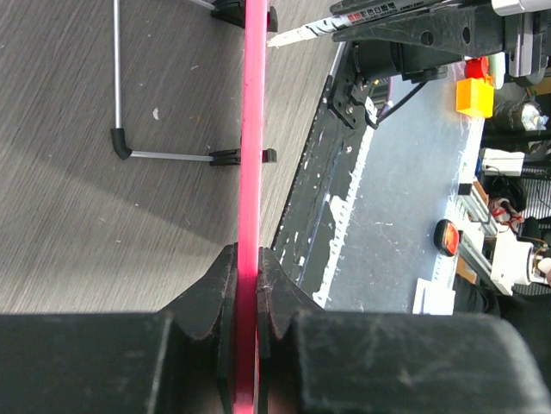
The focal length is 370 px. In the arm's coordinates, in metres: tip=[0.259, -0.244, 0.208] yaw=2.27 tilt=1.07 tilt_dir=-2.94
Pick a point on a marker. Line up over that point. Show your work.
Marker: pixel (333, 25)
Going straight down, the gripper lands at: (85, 233)
Error right in the picture ≈ 0.110 m
Error up in the picture ≈ 0.144 m
Picture right, in the arm's axes = (cos(yaw), sin(yaw)) = (cos(2.27), sin(2.27)) = (-0.644, 0.765)
Picture up, in the arm's axes = (-sin(yaw), cos(yaw)) = (-0.765, -0.644)
Move = error right × picture right + error up × picture up = 0.110 × (-0.644, 0.765) + 0.144 × (-0.765, -0.644) = (-0.181, -0.009) m
Target = tip + move = (0.259, -0.244) + (-0.181, -0.009) = (0.078, -0.253) m
Distance to move = √((-0.181)² + (-0.009)²) = 0.181 m
Already lined up (within 0.02 m)? 0.181 ≥ 0.02, so no
